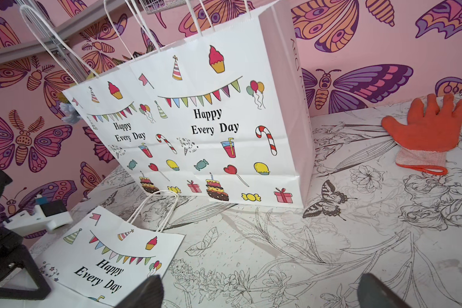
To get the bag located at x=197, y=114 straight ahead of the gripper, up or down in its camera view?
Up.

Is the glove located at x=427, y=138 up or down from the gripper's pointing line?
Down.

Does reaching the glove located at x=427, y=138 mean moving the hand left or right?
Right.

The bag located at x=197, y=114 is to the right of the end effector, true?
No.

